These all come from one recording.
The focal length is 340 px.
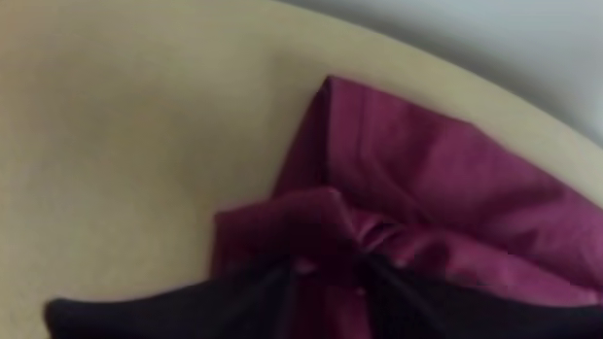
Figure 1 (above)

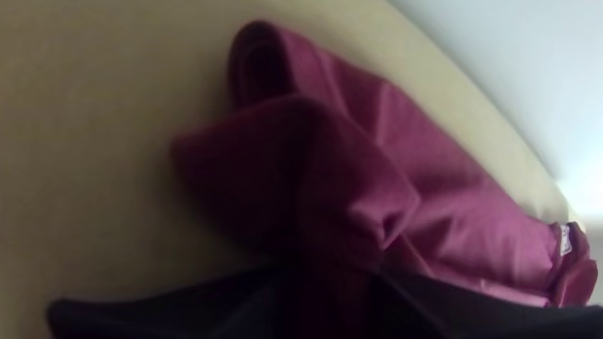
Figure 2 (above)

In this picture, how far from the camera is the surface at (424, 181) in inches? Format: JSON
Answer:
{"estimate_in": 5.9}
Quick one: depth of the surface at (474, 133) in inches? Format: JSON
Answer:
{"estimate_in": 7.9}
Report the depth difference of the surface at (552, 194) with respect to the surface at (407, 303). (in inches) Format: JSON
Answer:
{"estimate_in": 10.9}
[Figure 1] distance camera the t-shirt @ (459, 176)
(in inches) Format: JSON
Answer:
{"estimate_in": 6.2}
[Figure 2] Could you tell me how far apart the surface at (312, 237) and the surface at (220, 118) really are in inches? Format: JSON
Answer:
{"estimate_in": 1.8}
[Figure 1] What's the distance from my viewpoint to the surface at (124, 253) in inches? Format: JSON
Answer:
{"estimate_in": 4.8}
